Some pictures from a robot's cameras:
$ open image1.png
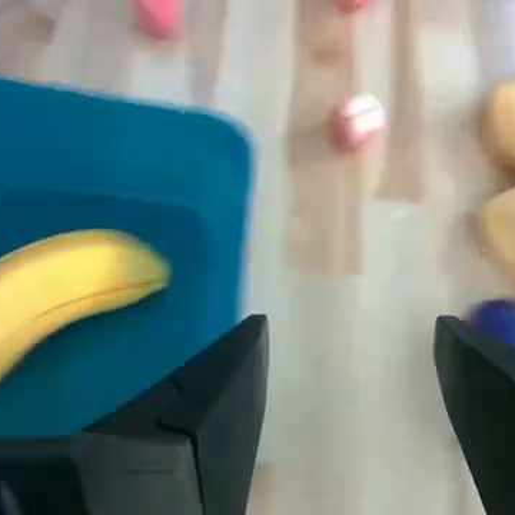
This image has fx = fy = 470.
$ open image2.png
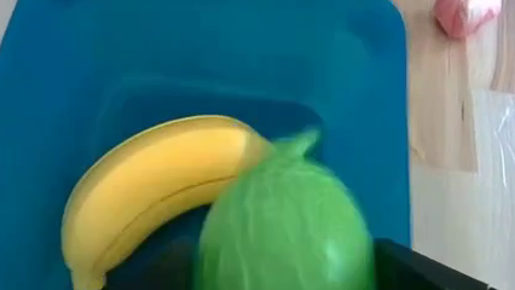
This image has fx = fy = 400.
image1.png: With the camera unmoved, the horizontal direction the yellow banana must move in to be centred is right.
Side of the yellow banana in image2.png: left.
